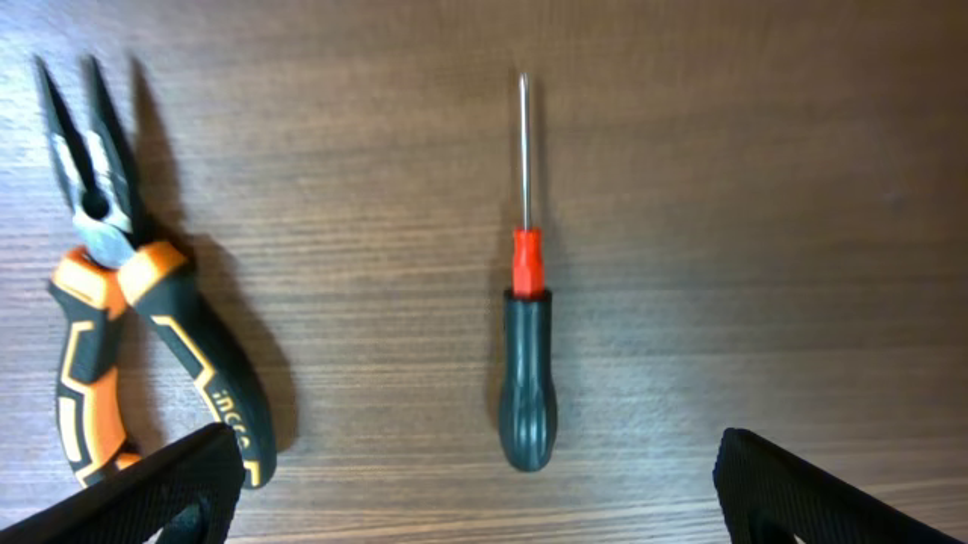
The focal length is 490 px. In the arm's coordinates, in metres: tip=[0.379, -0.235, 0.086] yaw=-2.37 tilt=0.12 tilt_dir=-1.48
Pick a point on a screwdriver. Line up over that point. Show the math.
Screwdriver: pixel (530, 405)
Going straight down, the gripper lands at: (461, 279)
Gap right in the image ≈ 0.024 m
Gap up in the image ≈ -0.044 m
Image right, in the arm's axes = (cos(yaw), sin(yaw)) = (cos(-2.37), sin(-2.37)) = (-0.717, -0.697)
Image up, in the arm's axes = (-sin(yaw), cos(yaw)) = (0.697, -0.717)
Move = gap right × image right + gap up × image up = 0.024 × (-0.717, -0.697) + (-0.044) × (0.697, -0.717) = (-0.048, 0.015) m
Target = tip + move = (0.379, -0.235) + (-0.048, 0.015) = (0.331, -0.220) m
Distance to move = √((-0.048)² + 0.015²) = 0.050 m
Lined up before moving (within 0.02 m)? 0.050 ≥ 0.02, so no
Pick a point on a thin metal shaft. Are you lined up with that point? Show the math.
Thin metal shaft: pixel (522, 80)
Going straight down, the gripper lands at: (461, 279)
Gap right in the image ≈ 0.021 m
Gap up in the image ≈ 0.070 m
Image right, in the arm's axes = (cos(yaw), sin(yaw)) = (cos(-2.37), sin(-2.37)) = (-0.717, -0.697)
Image up, in the arm's axes = (-sin(yaw), cos(yaw)) = (0.697, -0.717)
Move = gap right × image right + gap up × image up = 0.021 × (-0.717, -0.697) + 0.070 × (0.697, -0.717) = (0.034, -0.065) m
Target = tip + move = (0.379, -0.235) + (0.034, -0.065) = (0.413, -0.300) m
Distance to move = √(0.034² + (-0.065)²) = 0.073 m
Lined up (within 0.02 m)? 0.073 ≥ 0.02, so no
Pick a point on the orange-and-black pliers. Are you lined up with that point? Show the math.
Orange-and-black pliers: pixel (126, 271)
Going straight down, the gripper lands at: (461, 279)
Gap right in the image ≈ -0.113 m
Gap up in the image ≈ 0.010 m
Image right, in the arm's axes = (cos(yaw), sin(yaw)) = (cos(-2.37), sin(-2.37)) = (-0.717, -0.697)
Image up, in the arm's axes = (-sin(yaw), cos(yaw)) = (0.697, -0.717)
Move = gap right × image right + gap up × image up = -0.113 × (-0.717, -0.697) + 0.010 × (0.697, -0.717) = (0.088, 0.072) m
Target = tip + move = (0.379, -0.235) + (0.088, 0.072) = (0.467, -0.163) m
Distance to move = √(0.088² + 0.072²) = 0.114 m
Lined up (within 0.02 m)? 0.114 ≥ 0.02, so no
